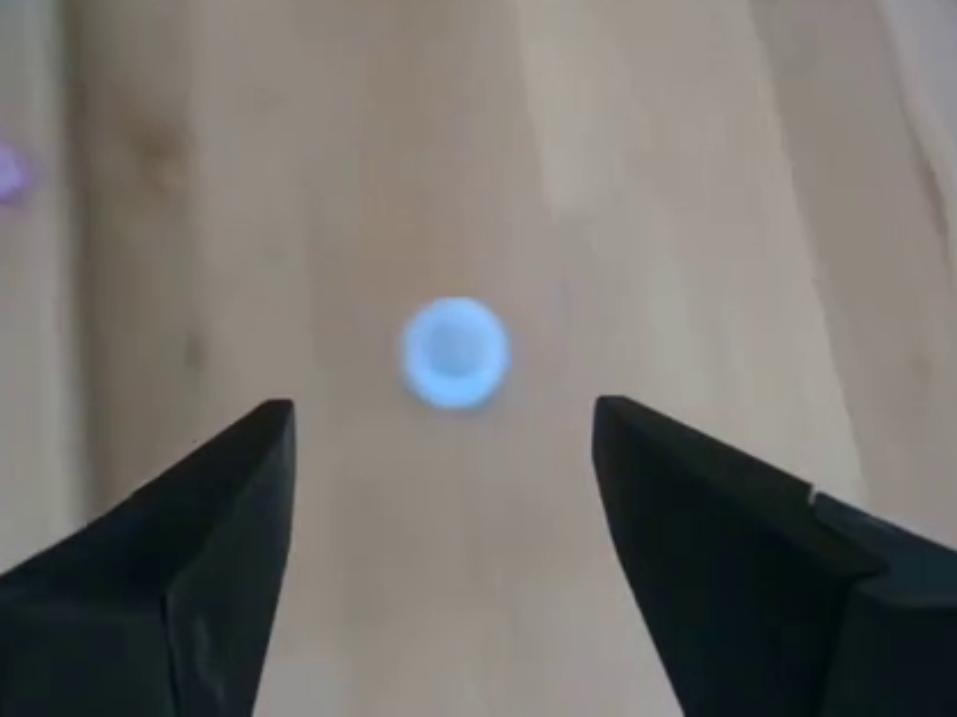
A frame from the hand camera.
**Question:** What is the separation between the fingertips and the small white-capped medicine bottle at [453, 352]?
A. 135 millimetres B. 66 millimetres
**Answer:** A

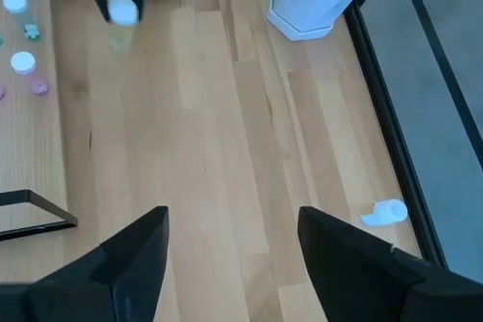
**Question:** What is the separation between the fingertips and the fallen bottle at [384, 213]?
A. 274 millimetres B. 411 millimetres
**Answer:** B

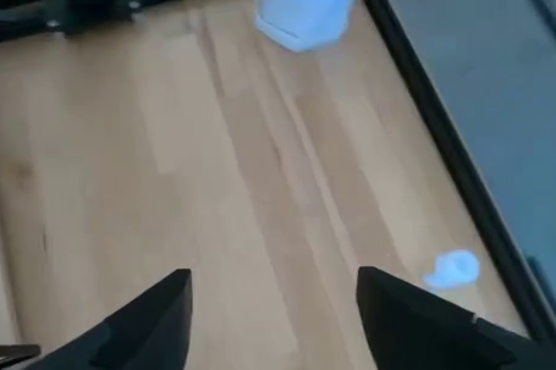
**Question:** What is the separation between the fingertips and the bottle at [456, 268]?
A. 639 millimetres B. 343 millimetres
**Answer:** B

